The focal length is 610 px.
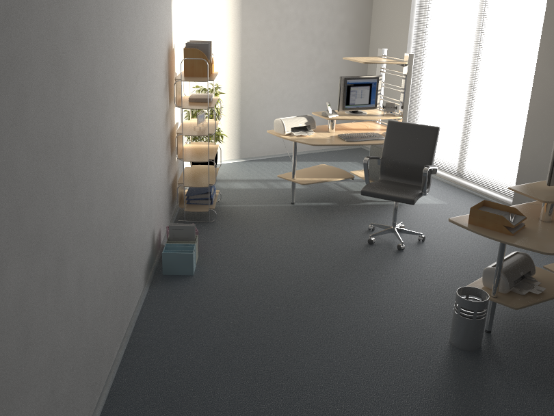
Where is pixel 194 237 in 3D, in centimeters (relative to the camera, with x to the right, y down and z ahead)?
(-69, 24, 507)

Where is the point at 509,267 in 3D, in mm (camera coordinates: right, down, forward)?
(1614, 415, 4189)

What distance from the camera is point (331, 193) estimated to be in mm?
6850

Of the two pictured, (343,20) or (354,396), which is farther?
(343,20)

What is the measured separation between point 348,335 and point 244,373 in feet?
2.67

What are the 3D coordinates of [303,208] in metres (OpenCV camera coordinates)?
(0.28, 0.00, 6.39)

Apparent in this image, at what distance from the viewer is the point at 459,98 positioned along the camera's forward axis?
7067 mm

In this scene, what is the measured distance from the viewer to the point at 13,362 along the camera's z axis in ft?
7.23

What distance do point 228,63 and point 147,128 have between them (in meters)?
3.13

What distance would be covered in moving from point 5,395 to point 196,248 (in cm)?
298

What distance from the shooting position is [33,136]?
233cm

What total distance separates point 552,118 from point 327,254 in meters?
2.68

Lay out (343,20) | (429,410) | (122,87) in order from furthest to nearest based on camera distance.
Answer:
(343,20), (122,87), (429,410)

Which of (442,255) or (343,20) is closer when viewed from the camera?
(442,255)

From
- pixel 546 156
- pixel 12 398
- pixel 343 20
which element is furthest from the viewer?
pixel 343 20

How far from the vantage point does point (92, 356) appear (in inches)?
128

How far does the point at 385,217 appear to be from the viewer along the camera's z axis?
20.4 ft

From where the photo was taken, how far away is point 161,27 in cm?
512

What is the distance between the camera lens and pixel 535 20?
20.2ft

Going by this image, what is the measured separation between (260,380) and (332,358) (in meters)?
0.51

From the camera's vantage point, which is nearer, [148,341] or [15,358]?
[15,358]

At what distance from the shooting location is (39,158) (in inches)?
94.6

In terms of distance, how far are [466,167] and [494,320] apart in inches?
124
